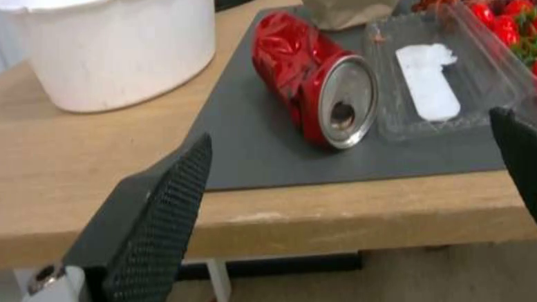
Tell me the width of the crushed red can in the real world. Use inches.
2.5 inches.
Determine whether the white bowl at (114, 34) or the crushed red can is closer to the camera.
The crushed red can.
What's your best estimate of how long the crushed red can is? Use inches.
5.4 inches.
